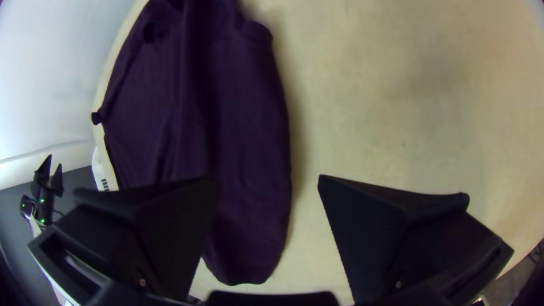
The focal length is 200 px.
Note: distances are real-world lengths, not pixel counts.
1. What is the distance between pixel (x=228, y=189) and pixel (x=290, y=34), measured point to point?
~18.5 centimeters.
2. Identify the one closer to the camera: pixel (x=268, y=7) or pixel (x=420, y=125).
Pixel (x=420, y=125).
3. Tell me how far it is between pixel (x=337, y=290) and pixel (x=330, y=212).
~19.7 centimeters.
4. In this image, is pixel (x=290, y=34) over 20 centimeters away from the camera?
Nope.
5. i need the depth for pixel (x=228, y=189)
~23.6 centimeters.
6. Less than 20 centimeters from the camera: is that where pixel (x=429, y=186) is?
Yep.
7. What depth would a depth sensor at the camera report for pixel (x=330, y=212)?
~10.2 centimeters.
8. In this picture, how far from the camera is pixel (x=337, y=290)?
~21.0 centimeters.
